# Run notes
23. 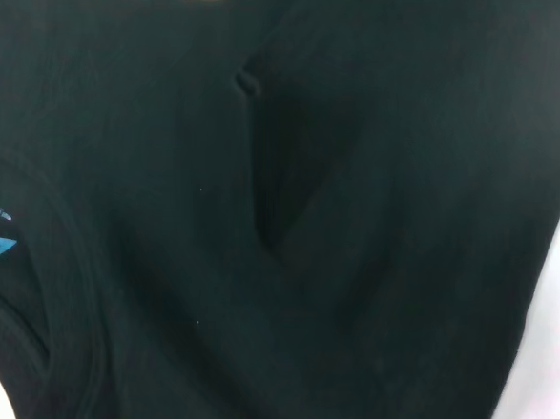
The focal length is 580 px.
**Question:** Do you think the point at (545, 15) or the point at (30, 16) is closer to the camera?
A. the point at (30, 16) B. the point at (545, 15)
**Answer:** B

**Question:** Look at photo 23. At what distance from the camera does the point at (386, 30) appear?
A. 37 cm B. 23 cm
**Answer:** B

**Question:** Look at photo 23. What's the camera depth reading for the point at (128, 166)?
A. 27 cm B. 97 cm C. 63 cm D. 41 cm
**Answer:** A

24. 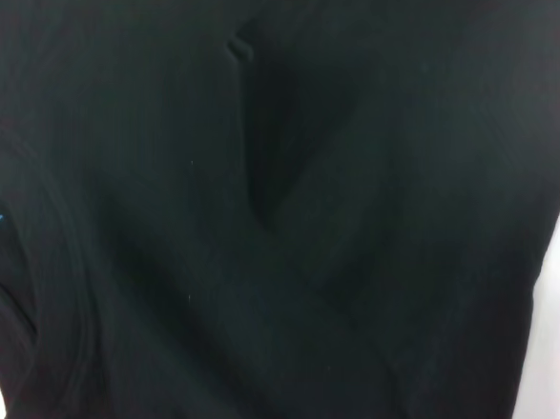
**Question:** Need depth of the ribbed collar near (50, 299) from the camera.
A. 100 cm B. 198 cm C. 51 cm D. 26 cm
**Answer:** D

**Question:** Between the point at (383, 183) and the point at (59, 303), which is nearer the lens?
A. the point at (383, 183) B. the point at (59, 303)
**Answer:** A

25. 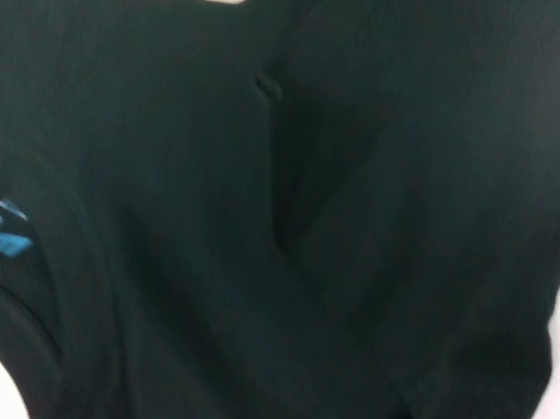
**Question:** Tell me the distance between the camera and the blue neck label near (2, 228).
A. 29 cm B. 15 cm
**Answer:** A

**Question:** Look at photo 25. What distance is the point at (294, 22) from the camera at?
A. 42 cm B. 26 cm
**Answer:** B

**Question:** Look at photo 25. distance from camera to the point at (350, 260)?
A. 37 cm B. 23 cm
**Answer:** B

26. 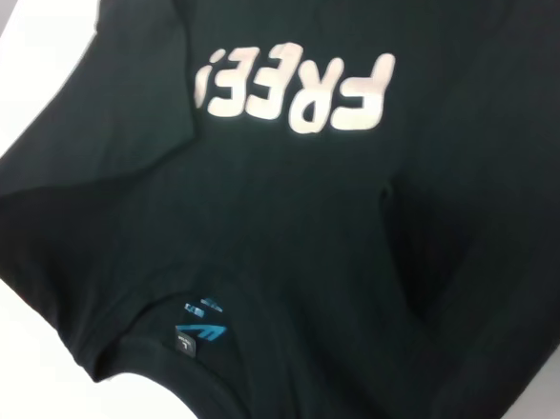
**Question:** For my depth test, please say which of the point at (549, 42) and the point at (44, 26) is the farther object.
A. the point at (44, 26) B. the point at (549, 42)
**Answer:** A

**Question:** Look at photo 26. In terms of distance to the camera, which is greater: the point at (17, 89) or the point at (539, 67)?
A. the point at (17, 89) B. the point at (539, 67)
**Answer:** A

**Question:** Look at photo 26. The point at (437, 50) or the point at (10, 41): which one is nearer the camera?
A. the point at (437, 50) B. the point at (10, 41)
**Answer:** A

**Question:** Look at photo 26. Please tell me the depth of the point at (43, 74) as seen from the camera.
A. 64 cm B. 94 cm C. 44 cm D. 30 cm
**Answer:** A

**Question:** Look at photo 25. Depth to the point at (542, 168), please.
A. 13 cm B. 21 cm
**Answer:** B

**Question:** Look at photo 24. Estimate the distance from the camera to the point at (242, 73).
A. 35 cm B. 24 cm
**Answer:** B

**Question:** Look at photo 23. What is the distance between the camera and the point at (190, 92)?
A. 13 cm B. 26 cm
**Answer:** B

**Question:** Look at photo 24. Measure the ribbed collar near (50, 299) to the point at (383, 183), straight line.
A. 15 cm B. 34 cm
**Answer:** A

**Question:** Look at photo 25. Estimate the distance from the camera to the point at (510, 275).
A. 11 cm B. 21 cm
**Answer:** B

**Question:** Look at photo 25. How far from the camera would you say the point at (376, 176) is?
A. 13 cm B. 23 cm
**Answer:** B

